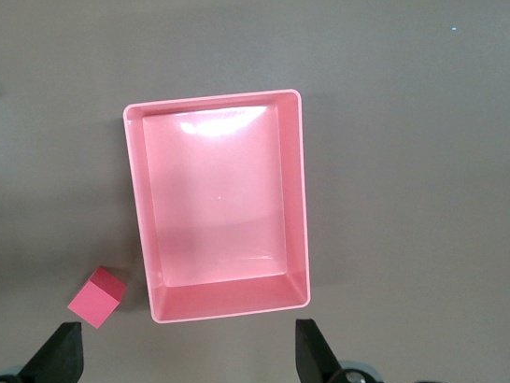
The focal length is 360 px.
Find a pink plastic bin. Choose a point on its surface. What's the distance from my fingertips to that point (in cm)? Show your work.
Where the fingertips would meet: pixel (189, 326), depth ≈ 16.4 cm
Pink plastic bin: pixel (304, 249), depth ≈ 54.1 cm
Ahead = object depth - fingertip depth = 54.1 - 16.4 = 37.7 cm
Right of the fingertips ≈ 14.8 cm
Down from the fingertips ≈ 2.3 cm
Distance = √(ahead² + right² + down²) = √(37.7² + 14.8² + 2.3²) = 40.6 cm
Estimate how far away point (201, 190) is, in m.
0.602
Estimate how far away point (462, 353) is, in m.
0.689
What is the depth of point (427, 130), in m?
0.600
